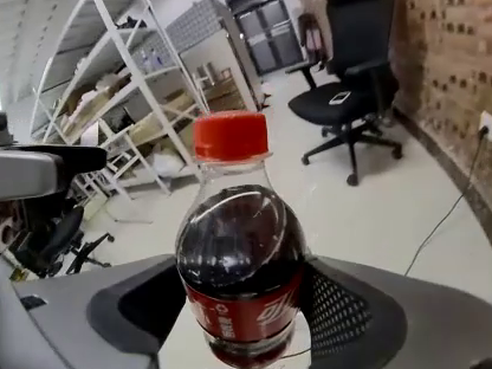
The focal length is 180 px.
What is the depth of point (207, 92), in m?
2.53
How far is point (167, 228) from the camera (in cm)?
124.4
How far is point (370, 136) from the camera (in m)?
1.00
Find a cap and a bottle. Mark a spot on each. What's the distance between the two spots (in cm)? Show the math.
Cap: pixel (231, 134), depth ≈ 7.5 cm
Bottle: pixel (240, 244), depth ≈ 7.5 cm
Gap in the image plane ≈ 4.9 cm
Depth gap = 7.5 - 7.5 = 0.0 cm
Distance = sqrt(gap in the image plane^2 + depth gap^2) = sqrt(4.9^2 + 0.0^2) = 4.9 cm
